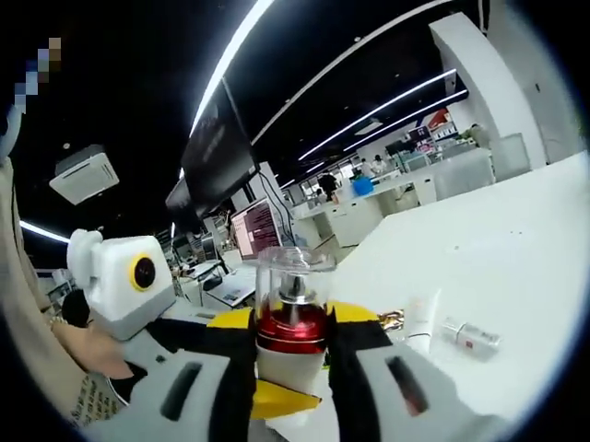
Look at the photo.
Operator: What's the distance to the spot at pixel (292, 208) from the camera position?
Robot: 4.04 meters.
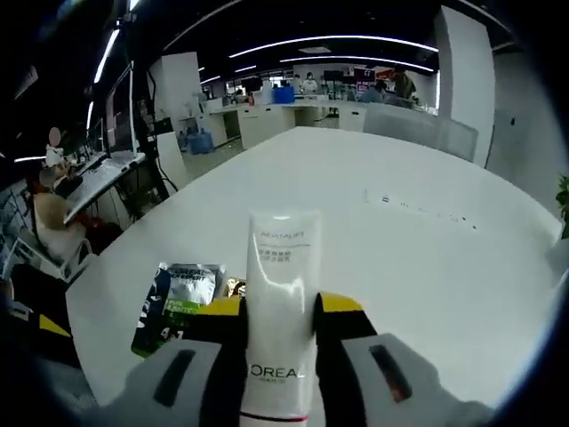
Operator: What's the distance to the spot at pixel (354, 276) from the camera position?
Robot: 0.21 meters.
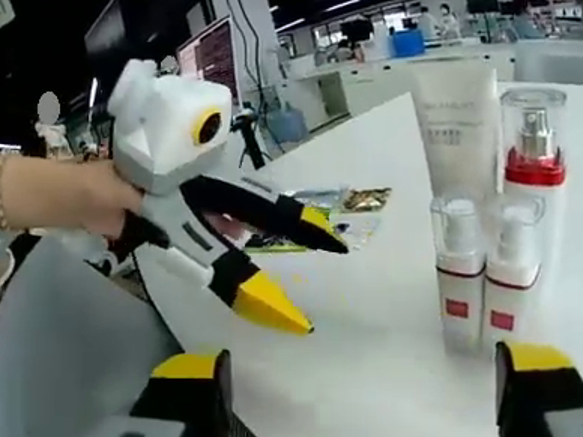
Operator: What's the distance to the tall white tube at pixel (456, 135) from the camera position?
Robot: 0.16 meters.
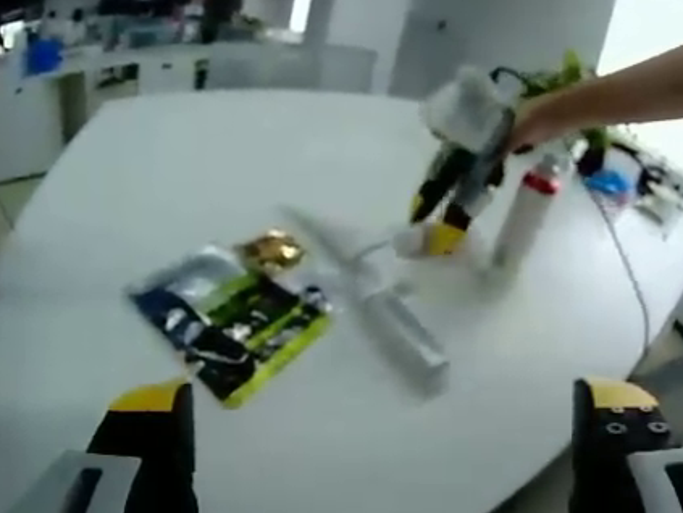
Operator: What's the distance to the spot at pixel (117, 71) from the camera position?
Robot: 3.25 meters.
